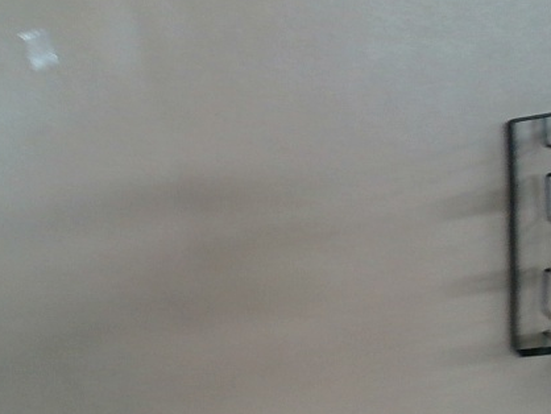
I'd like the distance from the camera to pixel (75, 228). Tell me briefly.
Approximately 48.2 cm.
what depth is pixel (120, 367) at
Tell me briefly.
Looks like 51.1 cm.
What's the range from the camera to pixel (534, 400)? Tell me briefly.
Close to 50.8 cm.
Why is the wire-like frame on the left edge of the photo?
It's on the right edge, not the left.
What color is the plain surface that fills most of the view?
Greyish beige
For this image, determine the depth of the spot @ (512, 239). Tell me briefly.
Estimated at 47.3 cm.
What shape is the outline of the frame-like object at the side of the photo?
Rectangular, with rounded corners
